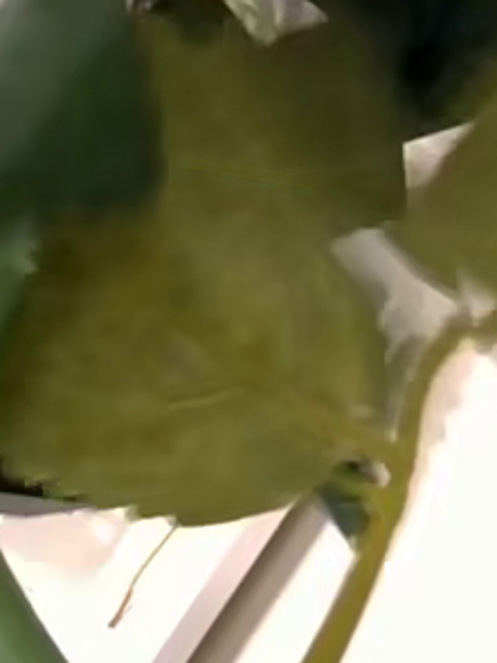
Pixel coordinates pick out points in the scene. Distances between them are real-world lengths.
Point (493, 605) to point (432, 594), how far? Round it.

4 centimetres.

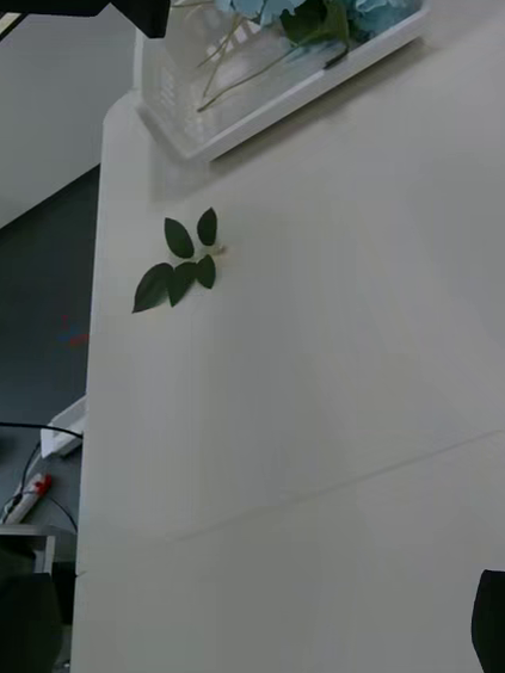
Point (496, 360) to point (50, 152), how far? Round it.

282 centimetres.

